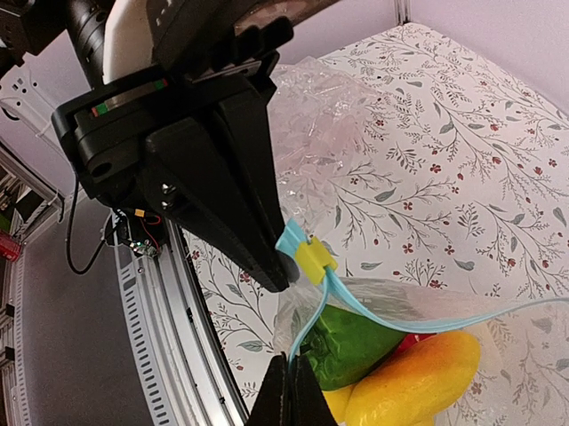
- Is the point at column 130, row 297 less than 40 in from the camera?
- Yes.
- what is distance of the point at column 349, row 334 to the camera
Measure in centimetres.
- 17.5 cm.
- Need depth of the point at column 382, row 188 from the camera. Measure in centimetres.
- 41.1 cm.
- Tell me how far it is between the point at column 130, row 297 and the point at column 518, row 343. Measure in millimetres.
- 545 mm.
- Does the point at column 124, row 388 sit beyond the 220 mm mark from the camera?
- Yes.
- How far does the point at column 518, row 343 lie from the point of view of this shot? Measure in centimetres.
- 25.4 cm.
